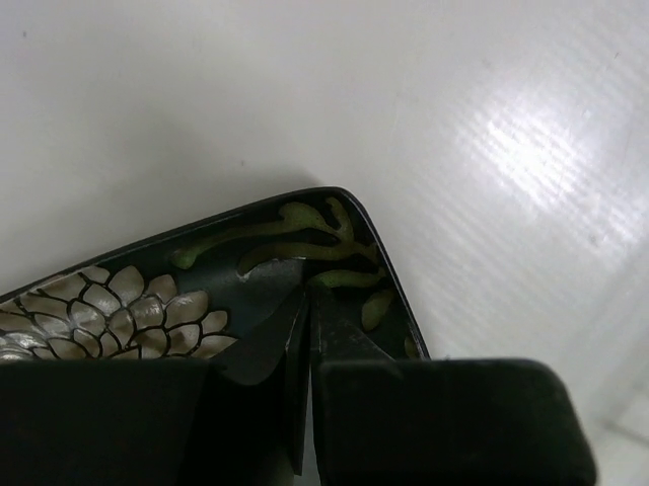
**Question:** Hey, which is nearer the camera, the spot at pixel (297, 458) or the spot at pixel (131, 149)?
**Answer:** The spot at pixel (297, 458) is closer to the camera.

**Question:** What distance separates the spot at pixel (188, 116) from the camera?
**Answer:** It's about 14.9 cm away.

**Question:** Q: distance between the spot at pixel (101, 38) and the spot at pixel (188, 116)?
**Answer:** Estimated: 4.1 cm.

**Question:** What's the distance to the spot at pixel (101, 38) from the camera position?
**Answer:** It's roughly 14.5 cm from the lens.

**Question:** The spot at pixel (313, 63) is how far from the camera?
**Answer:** Estimated at 14.1 cm.

